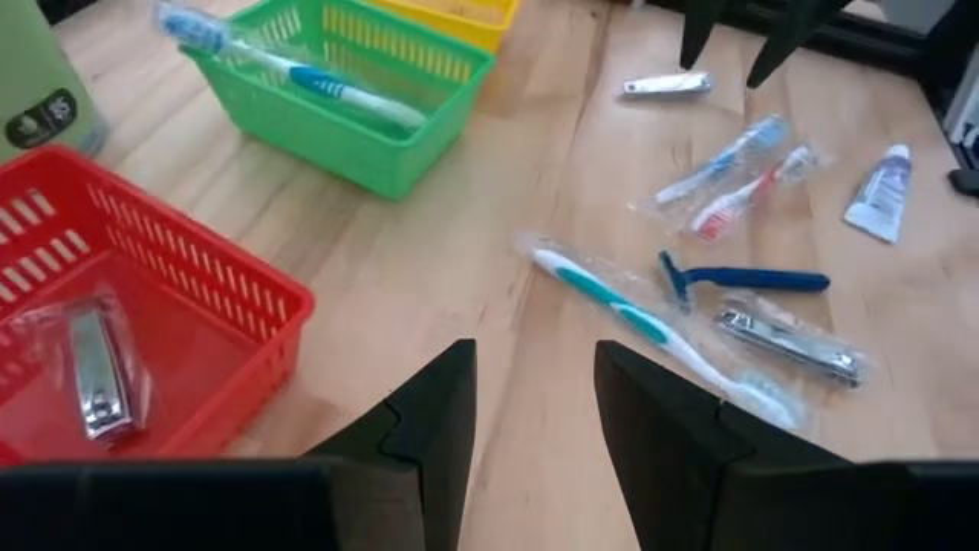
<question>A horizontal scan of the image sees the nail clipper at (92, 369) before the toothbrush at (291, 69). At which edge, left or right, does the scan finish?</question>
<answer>Right</answer>
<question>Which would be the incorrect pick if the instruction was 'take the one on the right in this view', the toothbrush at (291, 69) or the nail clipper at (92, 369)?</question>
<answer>The nail clipper</answer>
